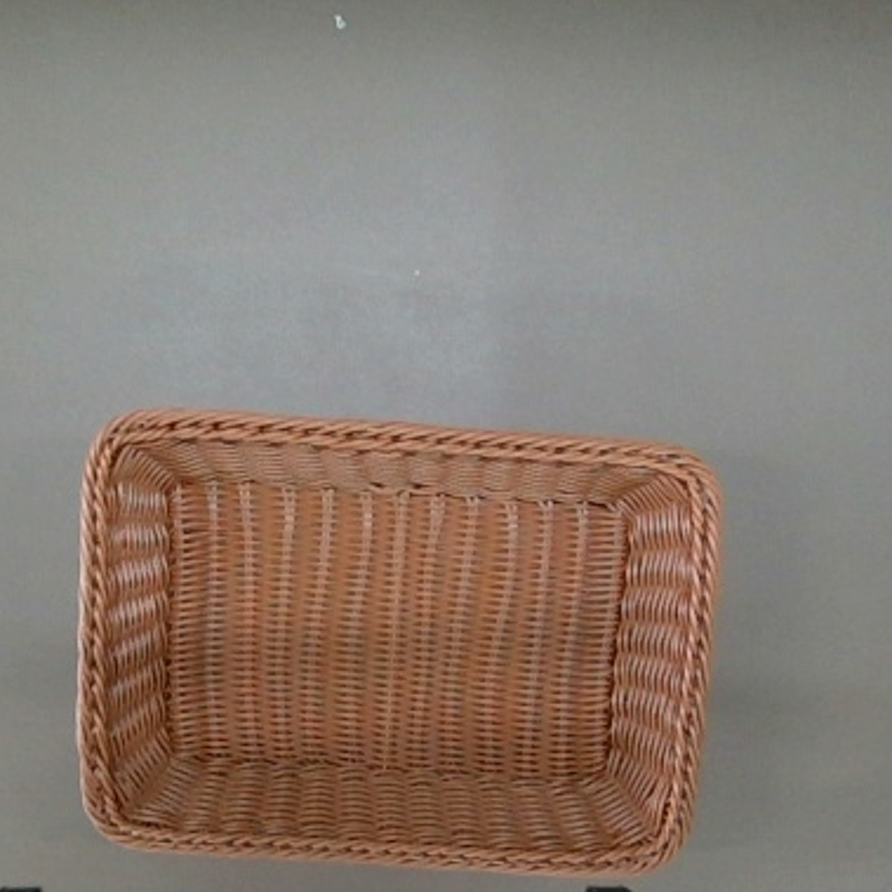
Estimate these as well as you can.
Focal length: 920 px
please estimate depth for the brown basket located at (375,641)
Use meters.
about 0.554 meters

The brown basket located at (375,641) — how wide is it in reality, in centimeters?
about 24.0 centimeters

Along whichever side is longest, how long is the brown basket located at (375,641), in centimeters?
about 33.9 centimeters

